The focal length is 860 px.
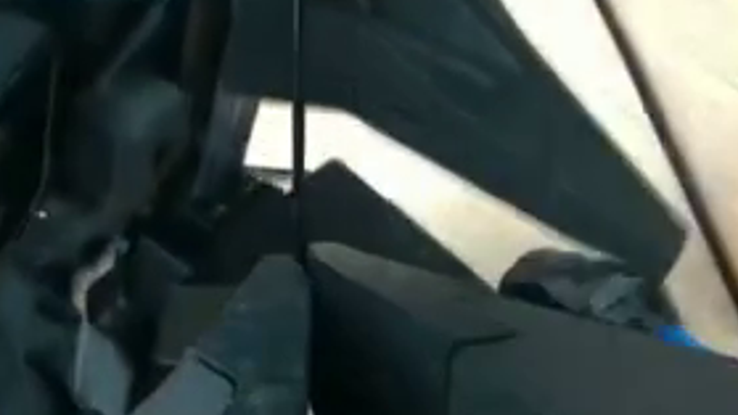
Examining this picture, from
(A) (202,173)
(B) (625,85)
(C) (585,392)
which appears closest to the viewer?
(C) (585,392)

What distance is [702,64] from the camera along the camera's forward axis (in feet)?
0.62

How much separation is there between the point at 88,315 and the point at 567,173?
0.12 metres

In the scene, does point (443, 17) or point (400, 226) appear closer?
point (443, 17)

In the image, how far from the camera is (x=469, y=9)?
0.511 ft

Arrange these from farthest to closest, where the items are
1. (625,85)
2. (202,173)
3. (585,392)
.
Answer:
(625,85) → (202,173) → (585,392)

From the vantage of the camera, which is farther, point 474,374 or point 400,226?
point 400,226

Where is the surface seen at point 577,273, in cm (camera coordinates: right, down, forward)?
(3.7, 1.2, 16.9)

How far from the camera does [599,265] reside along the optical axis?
0.17 m

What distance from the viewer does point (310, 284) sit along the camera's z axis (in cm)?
9.5

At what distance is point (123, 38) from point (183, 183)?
3.9 cm

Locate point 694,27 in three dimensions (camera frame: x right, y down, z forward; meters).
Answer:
(0.068, -0.039, 0.195)

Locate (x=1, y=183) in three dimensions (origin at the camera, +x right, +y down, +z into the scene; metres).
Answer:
(-0.063, -0.004, 0.139)

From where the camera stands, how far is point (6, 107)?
5.13 inches

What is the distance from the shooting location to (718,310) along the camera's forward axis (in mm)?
169

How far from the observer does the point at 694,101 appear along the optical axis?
0.19m

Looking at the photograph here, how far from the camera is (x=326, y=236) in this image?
186mm

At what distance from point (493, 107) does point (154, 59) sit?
6.2 centimetres

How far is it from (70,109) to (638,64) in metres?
0.12

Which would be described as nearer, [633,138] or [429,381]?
[429,381]

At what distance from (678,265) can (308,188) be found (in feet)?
0.25

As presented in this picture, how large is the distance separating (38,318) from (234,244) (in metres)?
0.15

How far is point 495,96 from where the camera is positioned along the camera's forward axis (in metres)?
0.15
